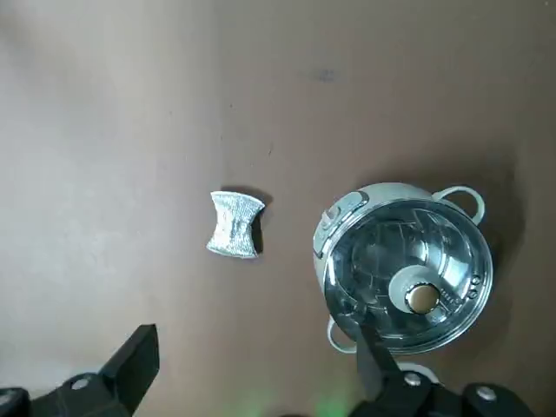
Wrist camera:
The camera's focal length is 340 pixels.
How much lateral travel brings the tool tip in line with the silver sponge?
7.1 centimetres left.
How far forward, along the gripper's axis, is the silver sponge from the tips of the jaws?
Approx. 42.9 centimetres.
